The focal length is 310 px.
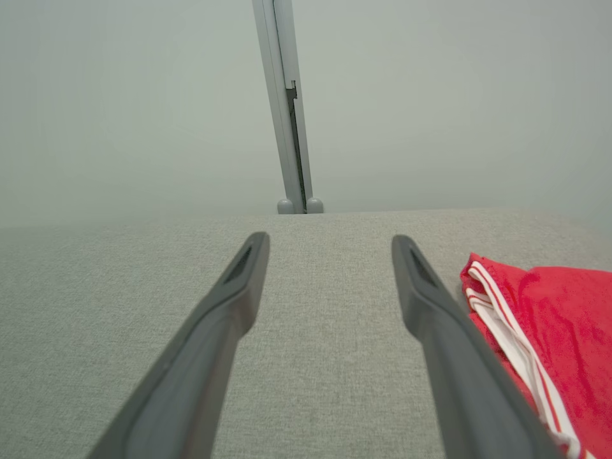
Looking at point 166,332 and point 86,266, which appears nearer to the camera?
point 166,332

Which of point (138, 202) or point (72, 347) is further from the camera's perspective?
point (138, 202)

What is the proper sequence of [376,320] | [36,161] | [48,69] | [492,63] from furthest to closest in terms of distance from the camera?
[36,161] > [48,69] > [492,63] > [376,320]

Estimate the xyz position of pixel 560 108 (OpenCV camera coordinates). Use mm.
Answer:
(479, -229, 533)

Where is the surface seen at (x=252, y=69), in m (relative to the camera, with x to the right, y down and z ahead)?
(-0.102, -0.306, 0.595)

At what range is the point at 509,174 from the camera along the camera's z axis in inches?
24.30

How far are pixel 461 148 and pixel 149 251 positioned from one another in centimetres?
58.3

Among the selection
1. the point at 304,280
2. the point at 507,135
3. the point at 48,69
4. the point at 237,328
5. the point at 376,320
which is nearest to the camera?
the point at 237,328

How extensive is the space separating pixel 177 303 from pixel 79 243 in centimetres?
23.9

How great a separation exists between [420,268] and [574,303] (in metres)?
0.217

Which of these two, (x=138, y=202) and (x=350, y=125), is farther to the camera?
(x=138, y=202)

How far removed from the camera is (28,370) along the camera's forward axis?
26.3cm

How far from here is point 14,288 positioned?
36.4 centimetres

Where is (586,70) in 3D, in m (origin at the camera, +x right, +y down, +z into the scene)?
(0.498, -0.285, 0.491)

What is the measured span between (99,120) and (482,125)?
80.3 centimetres

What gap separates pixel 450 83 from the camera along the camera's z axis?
0.547m

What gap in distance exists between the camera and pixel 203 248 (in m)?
0.389

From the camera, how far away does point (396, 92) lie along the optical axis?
0.573 meters

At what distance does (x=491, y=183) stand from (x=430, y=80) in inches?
10.20

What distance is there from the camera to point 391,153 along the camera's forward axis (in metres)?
0.640

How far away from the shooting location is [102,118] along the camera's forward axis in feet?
2.290

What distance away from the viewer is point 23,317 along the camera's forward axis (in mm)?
318

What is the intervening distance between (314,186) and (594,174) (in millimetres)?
598
